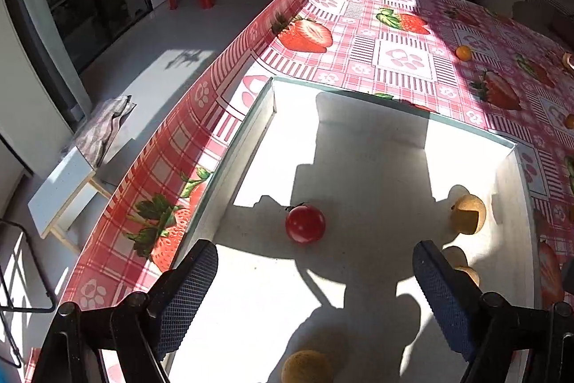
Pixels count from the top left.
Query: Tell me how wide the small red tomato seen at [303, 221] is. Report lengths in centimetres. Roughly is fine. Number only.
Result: 2
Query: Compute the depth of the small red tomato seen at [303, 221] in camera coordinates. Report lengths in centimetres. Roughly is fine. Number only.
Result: 15
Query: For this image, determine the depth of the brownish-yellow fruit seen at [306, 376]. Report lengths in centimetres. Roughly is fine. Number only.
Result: 10
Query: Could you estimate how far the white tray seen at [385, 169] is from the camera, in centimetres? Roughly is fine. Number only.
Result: 20
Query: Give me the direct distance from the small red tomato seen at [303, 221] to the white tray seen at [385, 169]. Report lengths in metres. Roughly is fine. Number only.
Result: 0.08
